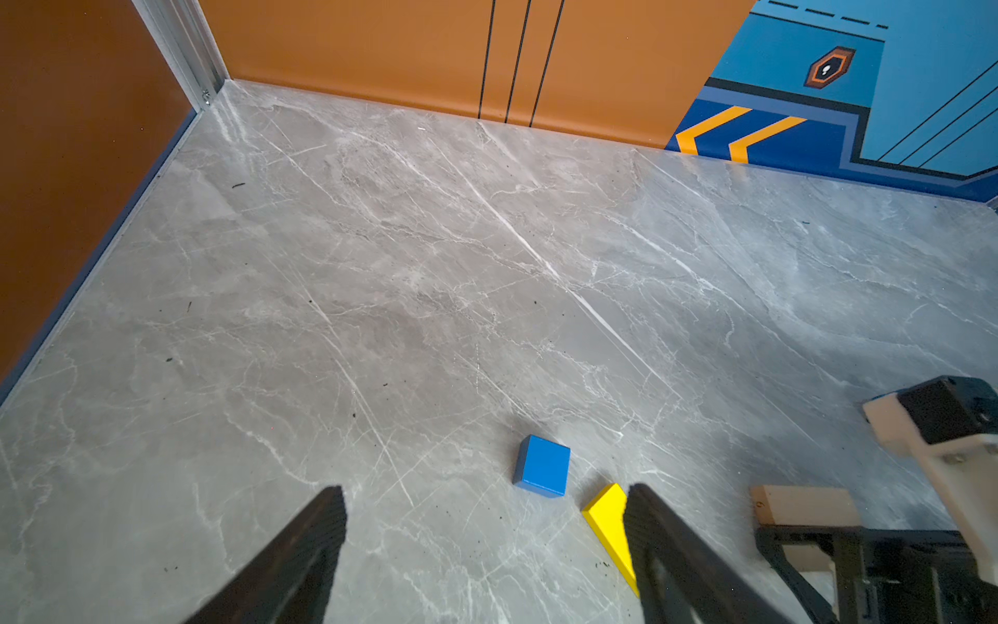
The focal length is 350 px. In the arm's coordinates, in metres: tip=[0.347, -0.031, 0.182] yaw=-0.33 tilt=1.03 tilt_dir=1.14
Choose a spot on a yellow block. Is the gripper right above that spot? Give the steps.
Yellow block: at (604, 512)
Where the gripper would land: (445, 525)
Offset right in the image ≈ 0.109 m
Offset up in the image ≈ 0.006 m
Image right, in the arm's axes = (cos(yaw), sin(yaw)) = (cos(-0.33), sin(-0.33)) = (0.946, -0.324)
Image up, in the arm's axes = (-sin(yaw), cos(yaw)) = (0.324, 0.946)
Move = offset right × image right + offset up × image up = 0.109 × (0.946, -0.324) + 0.006 × (0.324, 0.946) = (0.105, -0.030) m
Goal = tip + move = (0.347, -0.031) + (0.105, -0.030) = (0.452, -0.061) m
Length of the move = √(0.105² + (-0.030)²) = 0.109 m
Lined up (within 0.02 m)? 0.109 ≥ 0.02, so no
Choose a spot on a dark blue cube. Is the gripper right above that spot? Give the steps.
Dark blue cube: at (542, 462)
Where the gripper would land: (445, 525)
Offset right in the image ≈ 0.063 m
Offset up in the image ≈ 0.033 m
Image right, in the arm's axes = (cos(yaw), sin(yaw)) = (cos(-0.33), sin(-0.33)) = (0.946, -0.324)
Image up, in the arm's axes = (-sin(yaw), cos(yaw)) = (0.324, 0.946)
Move = offset right × image right + offset up × image up = 0.063 × (0.946, -0.324) + 0.033 × (0.324, 0.946) = (0.070, 0.011) m
Goal = tip + move = (0.347, -0.031) + (0.070, 0.011) = (0.417, -0.020) m
Length of the move = √(0.070² + 0.011²) = 0.071 m
Lined up (within 0.02 m)? 0.071 ≥ 0.02, so no
